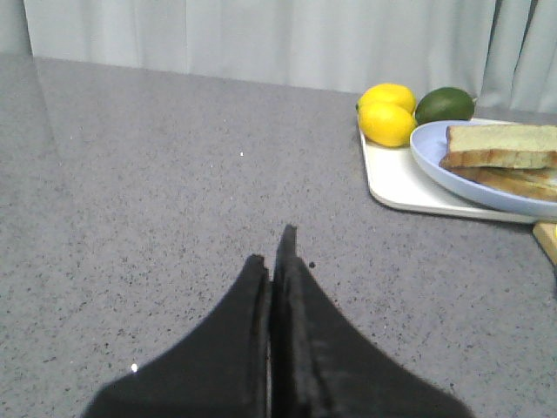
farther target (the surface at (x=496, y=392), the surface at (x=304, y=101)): The surface at (x=304, y=101)
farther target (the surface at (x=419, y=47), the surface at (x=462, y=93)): The surface at (x=419, y=47)
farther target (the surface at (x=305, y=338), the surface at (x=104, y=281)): The surface at (x=104, y=281)
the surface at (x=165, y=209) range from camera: 43.7 centimeters
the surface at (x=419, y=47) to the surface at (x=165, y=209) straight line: 52.5 centimeters
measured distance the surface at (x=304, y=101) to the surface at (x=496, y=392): 52.4 centimeters
